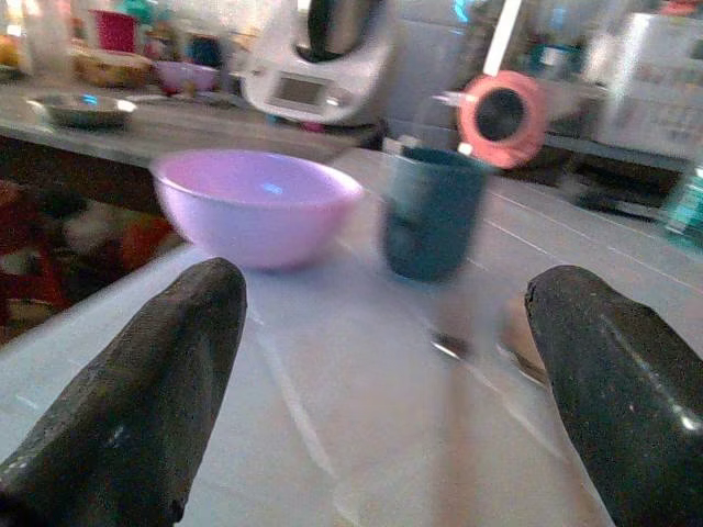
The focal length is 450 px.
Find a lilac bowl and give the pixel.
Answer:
[258, 202]

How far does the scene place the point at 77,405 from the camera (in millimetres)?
57

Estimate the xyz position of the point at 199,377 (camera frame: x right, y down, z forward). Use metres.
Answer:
(-0.025, 0.020, 0.073)

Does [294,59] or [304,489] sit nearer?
[304,489]

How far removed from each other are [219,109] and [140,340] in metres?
0.92

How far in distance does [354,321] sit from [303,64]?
2.451 ft

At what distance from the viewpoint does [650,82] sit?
2.189ft

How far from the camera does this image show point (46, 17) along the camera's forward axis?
2.886ft

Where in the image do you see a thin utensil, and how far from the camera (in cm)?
[452,344], 27.9 cm

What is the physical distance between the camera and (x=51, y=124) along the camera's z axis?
63.7 centimetres

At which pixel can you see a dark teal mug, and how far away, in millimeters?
(431, 214), 308 millimeters

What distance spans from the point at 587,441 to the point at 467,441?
147 mm

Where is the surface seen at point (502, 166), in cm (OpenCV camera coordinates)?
(25.1, -15.0, 74.5)

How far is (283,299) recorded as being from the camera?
0.29 m

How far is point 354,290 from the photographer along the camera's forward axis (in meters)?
0.32

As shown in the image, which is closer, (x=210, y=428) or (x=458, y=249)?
(x=210, y=428)

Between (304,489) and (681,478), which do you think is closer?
(681,478)

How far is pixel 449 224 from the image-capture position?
314mm

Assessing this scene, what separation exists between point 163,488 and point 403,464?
14.8 cm

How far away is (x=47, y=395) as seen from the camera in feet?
0.66
